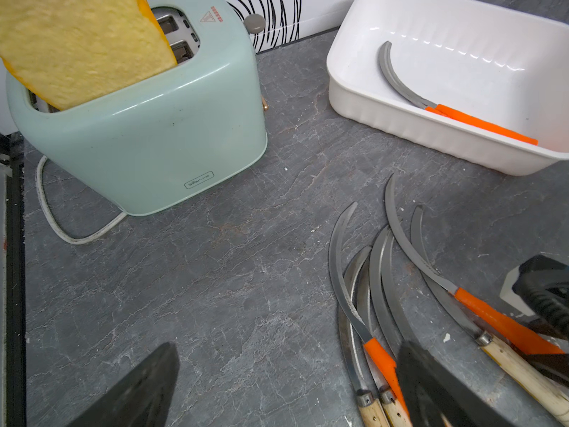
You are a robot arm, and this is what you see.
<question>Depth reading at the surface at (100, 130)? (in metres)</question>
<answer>0.206 metres.</answer>
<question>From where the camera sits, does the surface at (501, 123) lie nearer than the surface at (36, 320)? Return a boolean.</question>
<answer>False</answer>
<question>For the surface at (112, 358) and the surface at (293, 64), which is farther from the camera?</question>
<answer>The surface at (293, 64).</answer>
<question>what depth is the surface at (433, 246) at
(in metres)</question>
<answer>0.319 metres.</answer>
